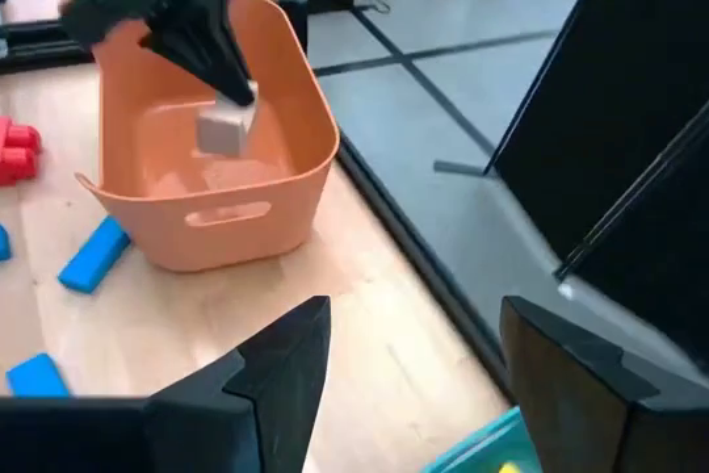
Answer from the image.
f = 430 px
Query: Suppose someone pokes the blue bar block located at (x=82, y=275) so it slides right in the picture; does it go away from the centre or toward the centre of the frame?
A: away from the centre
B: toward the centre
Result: B: toward the centre
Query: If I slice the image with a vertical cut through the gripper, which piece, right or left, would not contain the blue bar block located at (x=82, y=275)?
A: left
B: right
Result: B: right
